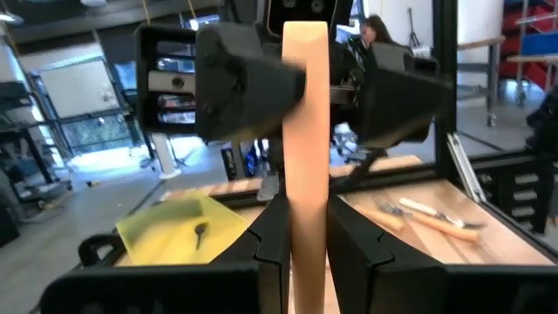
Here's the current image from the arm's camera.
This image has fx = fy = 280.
[request] Which is closer to the camera if you compare the orange-handled fork at (307, 131) and the point at (508, 23)?
[reply] orange-handled fork at (307, 131)
[request] If you stretched a string from the point at (522, 128) straight to the orange-handled fork at (307, 131), how long would it be? Use metres.
[reply] 3.99
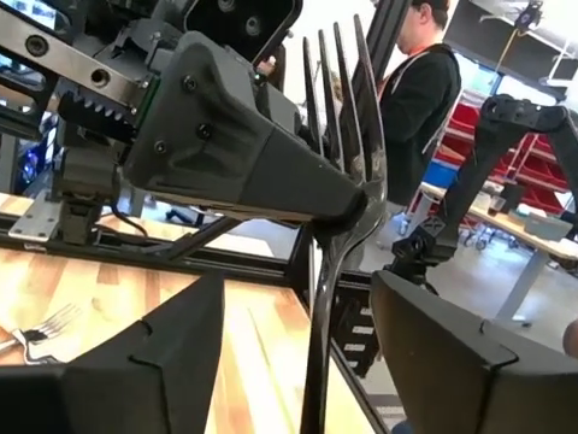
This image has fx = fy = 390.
[request] Which is closer to the camera if you compare the slim all-black fork at (371, 207) and the point at (252, 248)?
[reply] slim all-black fork at (371, 207)
[request] If you stretched a string from the slim all-black fork at (371, 207) straight to the point at (29, 301), how long would it be? Use metres.
[reply] 0.46
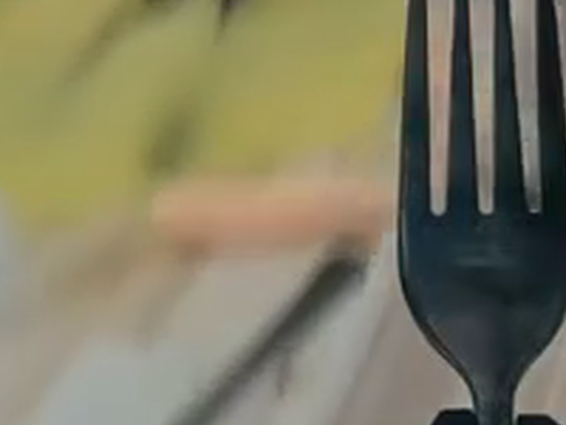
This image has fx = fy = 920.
[request] Which is closer to the camera if you compare the point at (142, 344) and the dark fork at (488, 273)?
[reply] dark fork at (488, 273)
[request] If you stretched a string from the dark fork at (488, 273) straight to the point at (148, 117), how long would it be? Use metres.
[reply] 0.28
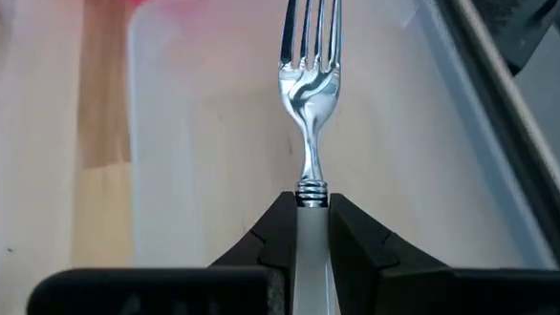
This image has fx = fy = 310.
[request] Which is closer to the camera if you compare the white-handled fork at (310, 95) and the point at (161, 31)?
[reply] white-handled fork at (310, 95)
[request] If you stretched a string from the point at (474, 92) straight to the white-handled fork at (310, 95), how long would it be? Use metres.
[reply] 0.14
